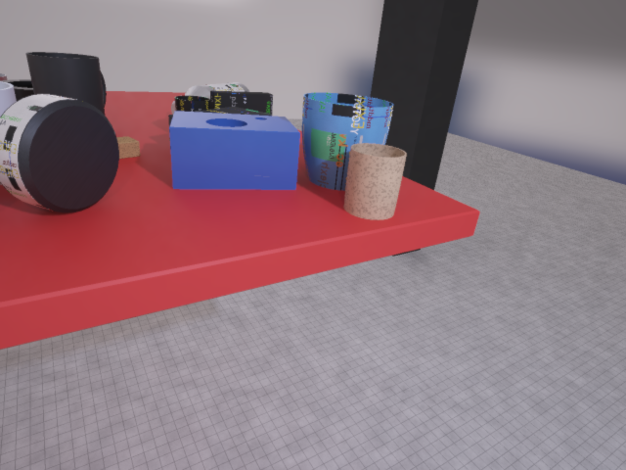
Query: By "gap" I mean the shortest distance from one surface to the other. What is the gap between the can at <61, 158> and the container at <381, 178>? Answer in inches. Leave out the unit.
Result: 7.7
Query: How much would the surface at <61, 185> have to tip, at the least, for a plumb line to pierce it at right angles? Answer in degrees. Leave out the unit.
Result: 90
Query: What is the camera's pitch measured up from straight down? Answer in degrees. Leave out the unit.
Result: 64
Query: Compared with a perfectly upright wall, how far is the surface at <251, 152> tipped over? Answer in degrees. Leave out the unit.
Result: 0
